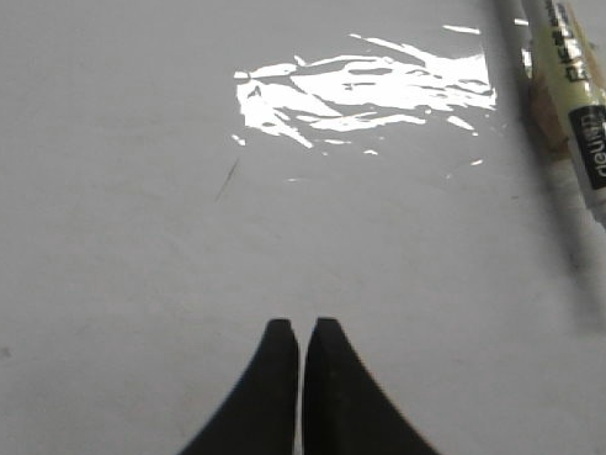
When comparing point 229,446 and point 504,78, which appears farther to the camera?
point 504,78

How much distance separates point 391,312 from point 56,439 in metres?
0.106

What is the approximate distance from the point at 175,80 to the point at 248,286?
3.14 inches

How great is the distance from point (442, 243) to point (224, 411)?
0.468ft

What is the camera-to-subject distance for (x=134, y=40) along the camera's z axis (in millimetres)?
220

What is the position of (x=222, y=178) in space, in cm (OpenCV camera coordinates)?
(-2.8, -1.7, 20.8)

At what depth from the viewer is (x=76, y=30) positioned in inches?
8.57

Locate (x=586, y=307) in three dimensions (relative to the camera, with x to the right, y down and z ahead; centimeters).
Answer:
(9.6, 2.7, 20.9)

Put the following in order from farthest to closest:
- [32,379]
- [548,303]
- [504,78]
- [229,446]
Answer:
1. [504,78]
2. [548,303]
3. [32,379]
4. [229,446]

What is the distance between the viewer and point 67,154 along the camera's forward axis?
0.666ft

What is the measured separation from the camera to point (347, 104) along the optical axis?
0.733ft

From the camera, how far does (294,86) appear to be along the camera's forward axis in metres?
0.223

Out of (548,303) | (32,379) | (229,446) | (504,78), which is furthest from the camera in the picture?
(504,78)

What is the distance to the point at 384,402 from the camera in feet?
0.283

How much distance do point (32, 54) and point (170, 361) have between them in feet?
0.387

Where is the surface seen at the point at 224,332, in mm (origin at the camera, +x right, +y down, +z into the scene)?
(-24, 32, 192)

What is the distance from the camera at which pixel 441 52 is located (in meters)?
0.236

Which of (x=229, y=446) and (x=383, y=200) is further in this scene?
(x=383, y=200)

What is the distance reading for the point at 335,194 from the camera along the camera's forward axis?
0.693ft

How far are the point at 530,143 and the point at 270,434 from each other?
0.185 meters

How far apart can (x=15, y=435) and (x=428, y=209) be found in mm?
146

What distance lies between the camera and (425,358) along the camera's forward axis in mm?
197

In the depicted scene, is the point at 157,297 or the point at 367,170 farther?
the point at 367,170
